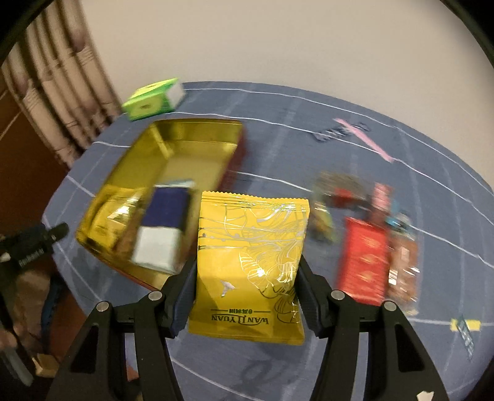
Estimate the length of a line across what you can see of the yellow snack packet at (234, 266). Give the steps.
Actual size ≈ 5.7 cm
Endpoints: (197, 264), (297, 272)
Size in the image = sqrt((297 - 197)^2 + (272 - 264)^2) = 100 px
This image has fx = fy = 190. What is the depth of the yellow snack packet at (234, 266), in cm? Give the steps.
Depth = focal length * actual size / size in the image = 190 * 5.7 / 100 = 10.8 cm
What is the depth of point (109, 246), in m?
0.182
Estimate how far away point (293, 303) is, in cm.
9.5
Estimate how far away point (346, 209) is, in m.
0.218
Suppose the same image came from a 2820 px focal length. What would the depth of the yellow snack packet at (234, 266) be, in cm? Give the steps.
Depth = focal length * actual size / size in the image = 2820 * 5.7 / 100 = 160.7 cm
